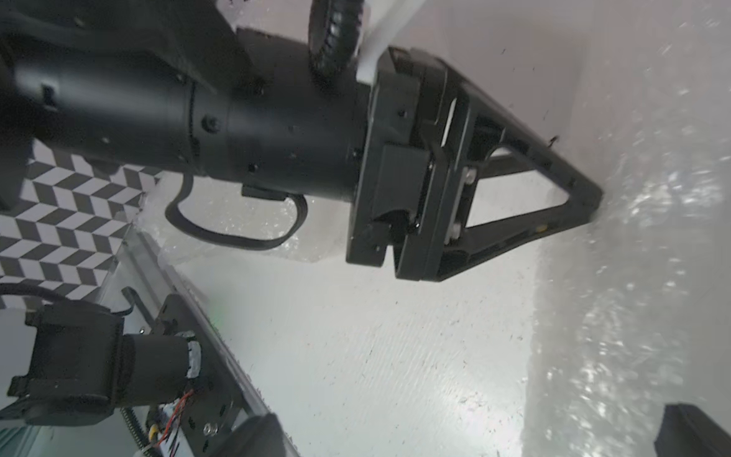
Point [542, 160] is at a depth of 15.6cm.
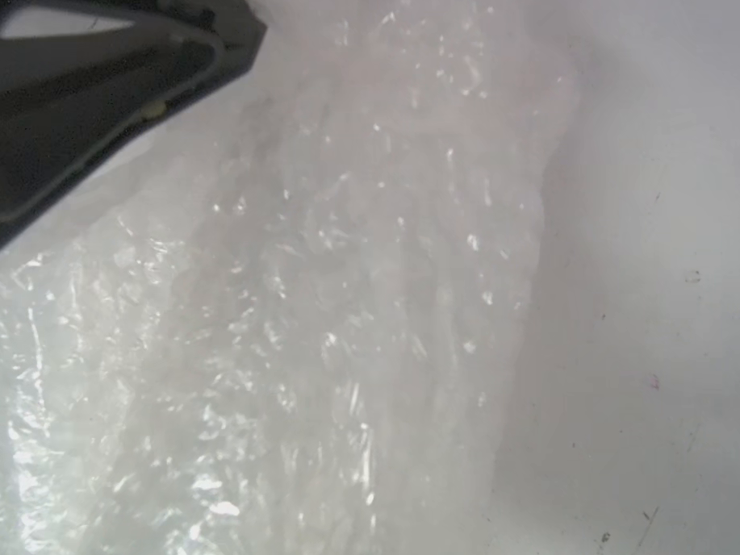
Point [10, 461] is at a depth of 15.8cm.
